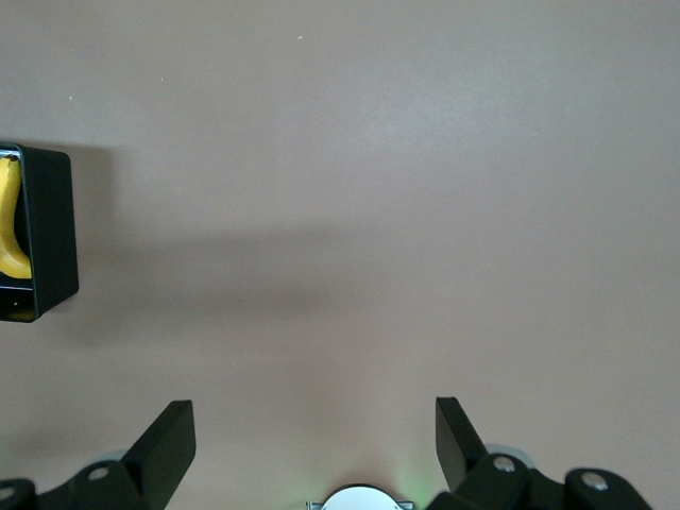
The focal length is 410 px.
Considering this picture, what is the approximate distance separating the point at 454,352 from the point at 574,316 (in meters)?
0.191

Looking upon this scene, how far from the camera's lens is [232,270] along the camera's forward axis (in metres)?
0.638

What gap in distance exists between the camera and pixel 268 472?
714 millimetres

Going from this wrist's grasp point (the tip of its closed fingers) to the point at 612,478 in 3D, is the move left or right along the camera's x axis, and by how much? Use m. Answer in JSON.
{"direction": "right", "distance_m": 0.073}

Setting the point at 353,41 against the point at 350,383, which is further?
the point at 350,383

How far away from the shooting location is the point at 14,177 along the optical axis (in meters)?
0.590

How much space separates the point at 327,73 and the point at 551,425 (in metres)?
0.652

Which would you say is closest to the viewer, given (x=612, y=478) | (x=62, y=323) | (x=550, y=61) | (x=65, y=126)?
(x=612, y=478)

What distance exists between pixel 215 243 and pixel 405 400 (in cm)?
39.4

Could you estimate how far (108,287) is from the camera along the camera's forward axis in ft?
2.143

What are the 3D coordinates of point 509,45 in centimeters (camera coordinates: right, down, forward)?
(22.5, -28.6, 55.0)

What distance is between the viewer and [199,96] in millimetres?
584

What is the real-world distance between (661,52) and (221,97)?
599mm

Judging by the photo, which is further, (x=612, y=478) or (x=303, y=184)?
(x=303, y=184)

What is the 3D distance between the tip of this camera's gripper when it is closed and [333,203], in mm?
465

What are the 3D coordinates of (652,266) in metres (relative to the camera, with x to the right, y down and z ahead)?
(0.461, 0.014, 0.605)

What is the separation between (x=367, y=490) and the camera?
2.301 feet

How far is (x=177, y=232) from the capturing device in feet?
2.062

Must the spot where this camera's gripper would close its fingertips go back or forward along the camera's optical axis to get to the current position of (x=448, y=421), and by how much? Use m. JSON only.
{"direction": "back", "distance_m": 0.034}

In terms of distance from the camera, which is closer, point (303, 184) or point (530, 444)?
point (303, 184)

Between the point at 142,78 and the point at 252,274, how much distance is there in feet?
1.059

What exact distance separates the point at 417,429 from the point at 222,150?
1.777 ft

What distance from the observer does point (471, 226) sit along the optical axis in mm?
606

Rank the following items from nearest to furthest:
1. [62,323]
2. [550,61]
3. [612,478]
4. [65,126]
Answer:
[612,478]
[550,61]
[65,126]
[62,323]

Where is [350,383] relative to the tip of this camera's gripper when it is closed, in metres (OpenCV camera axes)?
(0.023, 0.146, 0.506)

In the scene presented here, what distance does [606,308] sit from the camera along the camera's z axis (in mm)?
623

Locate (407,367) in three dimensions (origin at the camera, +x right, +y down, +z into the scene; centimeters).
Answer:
(10.4, 17.7, 65.9)
